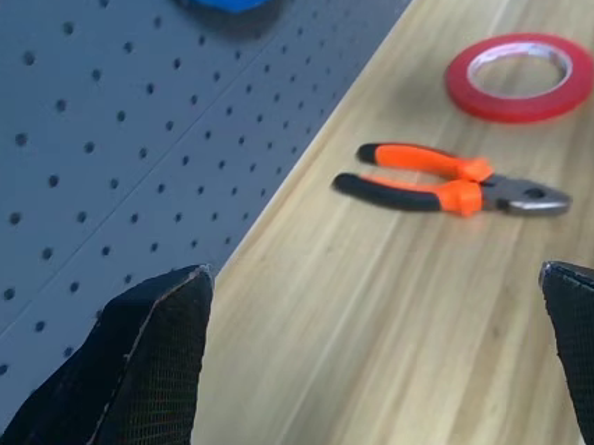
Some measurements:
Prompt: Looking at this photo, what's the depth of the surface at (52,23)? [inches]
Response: 9.6 inches.

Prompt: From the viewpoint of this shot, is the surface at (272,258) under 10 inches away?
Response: Nope.

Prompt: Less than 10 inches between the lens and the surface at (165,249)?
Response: Nope.

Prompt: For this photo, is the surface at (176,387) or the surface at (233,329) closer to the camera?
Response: The surface at (176,387).

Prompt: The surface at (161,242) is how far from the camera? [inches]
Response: 13.1 inches.

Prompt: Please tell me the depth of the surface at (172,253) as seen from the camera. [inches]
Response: 13.6 inches.

